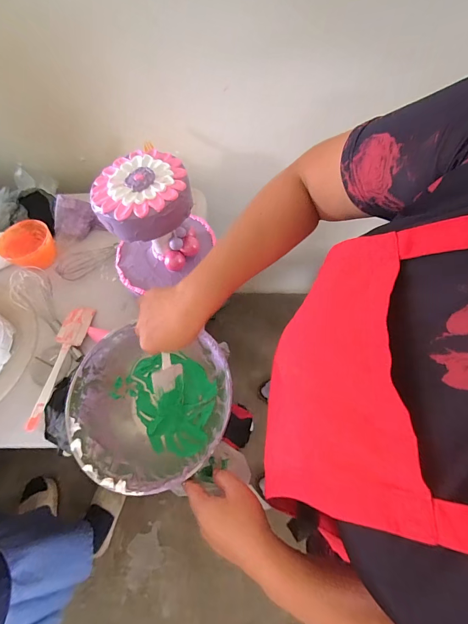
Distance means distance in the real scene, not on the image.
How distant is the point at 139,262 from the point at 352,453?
493 mm

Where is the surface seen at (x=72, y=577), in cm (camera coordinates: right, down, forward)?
(-38.0, 59.4, 81.9)

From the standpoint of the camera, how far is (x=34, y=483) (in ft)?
3.850

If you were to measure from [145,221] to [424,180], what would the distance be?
33.7 centimetres

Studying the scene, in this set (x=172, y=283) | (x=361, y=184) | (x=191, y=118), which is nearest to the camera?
(x=361, y=184)

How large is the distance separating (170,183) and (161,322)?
0.697 feet

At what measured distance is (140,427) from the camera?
0.552 m

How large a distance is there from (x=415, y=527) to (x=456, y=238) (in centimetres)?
16.8

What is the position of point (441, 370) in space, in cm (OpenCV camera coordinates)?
(12.3, 3.0, 20.0)

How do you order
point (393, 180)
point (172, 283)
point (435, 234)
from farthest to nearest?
point (172, 283)
point (393, 180)
point (435, 234)

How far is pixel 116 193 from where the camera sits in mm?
428

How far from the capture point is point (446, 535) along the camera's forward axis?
0.192 m

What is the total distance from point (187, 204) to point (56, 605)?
92.1 centimetres

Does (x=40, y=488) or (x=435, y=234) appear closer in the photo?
(x=435, y=234)

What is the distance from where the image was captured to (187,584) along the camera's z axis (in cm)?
111.7

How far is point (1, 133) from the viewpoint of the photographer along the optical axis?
27.85 inches

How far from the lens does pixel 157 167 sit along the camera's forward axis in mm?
446

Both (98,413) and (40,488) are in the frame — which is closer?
(98,413)

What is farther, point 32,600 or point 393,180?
point 32,600

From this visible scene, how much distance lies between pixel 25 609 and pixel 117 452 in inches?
18.31

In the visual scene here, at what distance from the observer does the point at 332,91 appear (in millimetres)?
614

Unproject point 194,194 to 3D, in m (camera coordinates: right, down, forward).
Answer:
(-0.110, -0.328, 0.787)

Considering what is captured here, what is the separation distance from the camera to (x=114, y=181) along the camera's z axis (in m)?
0.437
